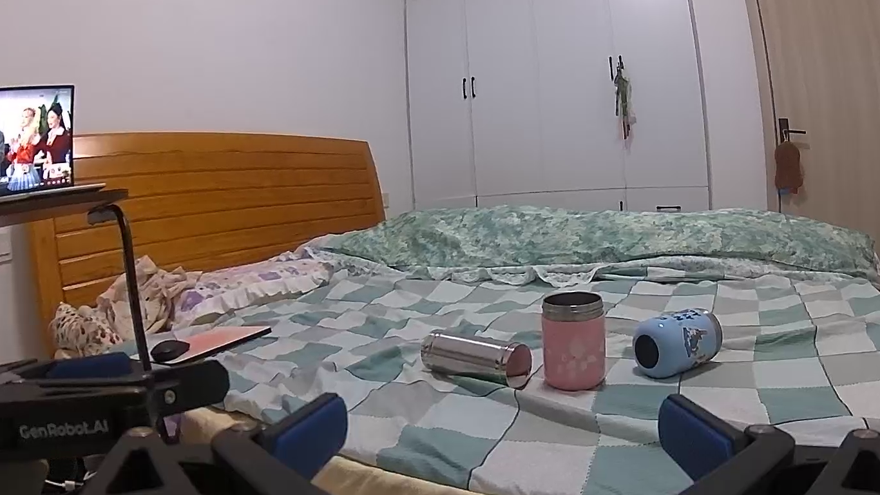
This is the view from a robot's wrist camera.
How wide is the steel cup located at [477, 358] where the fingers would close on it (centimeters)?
5.3 centimeters

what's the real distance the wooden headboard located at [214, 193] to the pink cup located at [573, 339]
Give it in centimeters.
151.9 centimeters

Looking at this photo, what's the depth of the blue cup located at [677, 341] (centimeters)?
57.9 centimeters

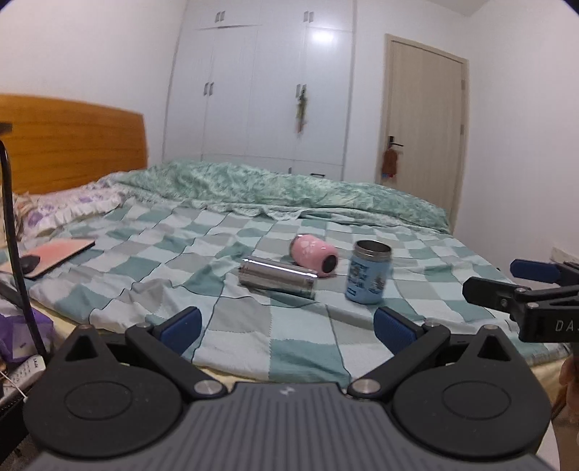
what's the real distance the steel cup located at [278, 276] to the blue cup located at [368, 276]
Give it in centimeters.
16.8 centimeters

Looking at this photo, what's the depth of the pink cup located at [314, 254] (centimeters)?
60.7 centimeters

